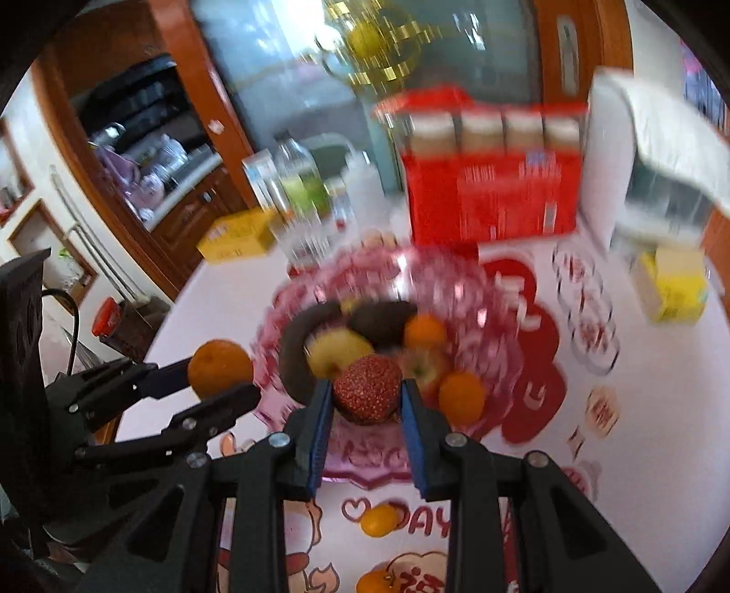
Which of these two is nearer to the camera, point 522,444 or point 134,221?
point 522,444

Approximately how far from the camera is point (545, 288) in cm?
32.2

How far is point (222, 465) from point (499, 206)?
39.9cm

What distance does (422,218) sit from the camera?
367 millimetres

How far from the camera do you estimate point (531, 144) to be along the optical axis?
266mm

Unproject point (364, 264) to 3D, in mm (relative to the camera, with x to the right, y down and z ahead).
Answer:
(-2, -62, 348)

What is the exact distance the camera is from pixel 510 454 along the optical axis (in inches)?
8.84

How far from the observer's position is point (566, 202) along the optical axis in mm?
313

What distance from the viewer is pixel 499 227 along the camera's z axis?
358 mm

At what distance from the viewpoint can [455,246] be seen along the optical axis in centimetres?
39.0

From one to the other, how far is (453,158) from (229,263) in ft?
1.535

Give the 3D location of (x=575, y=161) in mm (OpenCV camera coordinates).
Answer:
(293, -213, 263)

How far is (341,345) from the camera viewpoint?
0.878 ft

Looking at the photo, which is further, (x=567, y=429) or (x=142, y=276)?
(x=142, y=276)

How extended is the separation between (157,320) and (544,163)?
1670mm

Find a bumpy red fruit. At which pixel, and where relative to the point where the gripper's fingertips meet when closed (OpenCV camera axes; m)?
(367, 388), offset (0.000, -0.007, -0.021)

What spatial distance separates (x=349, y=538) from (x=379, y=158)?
61.6cm

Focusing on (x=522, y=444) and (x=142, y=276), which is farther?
(x=142, y=276)
